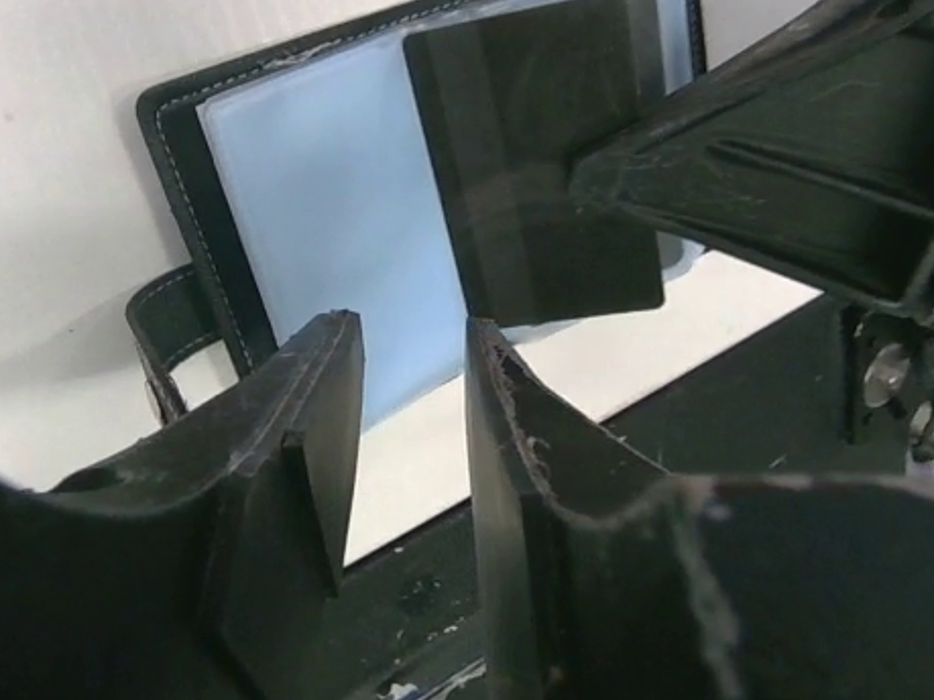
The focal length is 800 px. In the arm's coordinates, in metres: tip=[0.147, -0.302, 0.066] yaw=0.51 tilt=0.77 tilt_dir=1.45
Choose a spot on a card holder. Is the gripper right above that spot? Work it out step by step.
Card holder: at (300, 151)
Going straight down, the gripper lands at: (307, 248)
Offset right in the image ≈ 0.000 m
Offset up in the image ≈ 0.024 m
Image right, in the arm's axes = (cos(yaw), sin(yaw)) = (cos(0.51), sin(0.51)) = (0.873, 0.488)
Image up, in the arm's axes = (-sin(yaw), cos(yaw)) = (-0.488, 0.873)
Move = offset right × image right + offset up × image up = 0.000 × (0.873, 0.488) + 0.024 × (-0.488, 0.873) = (-0.012, 0.021) m
Target = tip + move = (0.147, -0.302) + (-0.012, 0.021) = (0.135, -0.281) m
Length of the move = √((-0.012)² + 0.021²) = 0.024 m
Lined up (within 0.02 m)? 0.024 ≥ 0.02, so no
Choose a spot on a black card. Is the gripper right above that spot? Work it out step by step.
Black card: at (517, 90)
Going straight down, the gripper lands at: (307, 248)
Offset right in the image ≈ 0.054 m
Offset up in the image ≈ 0.036 m
Image right, in the arm's axes = (cos(yaw), sin(yaw)) = (cos(0.51), sin(0.51)) = (0.873, 0.488)
Image up, in the arm's axes = (-sin(yaw), cos(yaw)) = (-0.488, 0.873)
Move = offset right × image right + offset up × image up = 0.054 × (0.873, 0.488) + 0.036 × (-0.488, 0.873) = (0.030, 0.058) m
Target = tip + move = (0.147, -0.302) + (0.030, 0.058) = (0.177, -0.244) m
Length of the move = √(0.030² + 0.058²) = 0.065 m
Lined up (within 0.02 m)? 0.065 ≥ 0.02, so no
